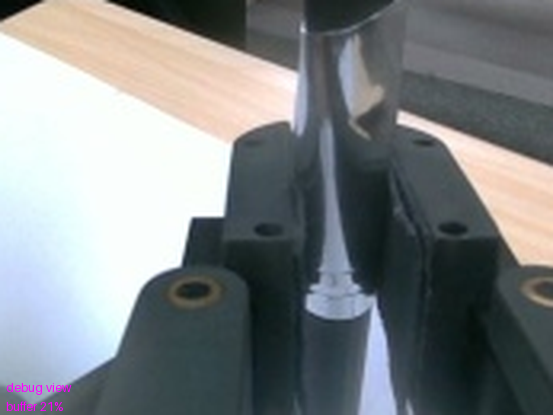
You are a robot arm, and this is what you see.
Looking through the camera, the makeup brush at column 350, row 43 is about 0.076 m away.
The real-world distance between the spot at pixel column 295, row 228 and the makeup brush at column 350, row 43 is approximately 0.022 m.
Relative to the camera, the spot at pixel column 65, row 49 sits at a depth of 0.494 m.
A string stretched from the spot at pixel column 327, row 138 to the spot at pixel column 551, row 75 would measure 1.551 m.
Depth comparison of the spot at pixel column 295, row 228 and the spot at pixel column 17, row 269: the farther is the spot at pixel column 17, row 269.
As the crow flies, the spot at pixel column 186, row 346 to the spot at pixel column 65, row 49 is 0.472 m.
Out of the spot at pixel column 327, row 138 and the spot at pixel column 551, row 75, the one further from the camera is the spot at pixel column 551, row 75.
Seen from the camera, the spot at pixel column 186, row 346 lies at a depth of 0.063 m.
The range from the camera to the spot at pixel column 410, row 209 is 0.082 m.
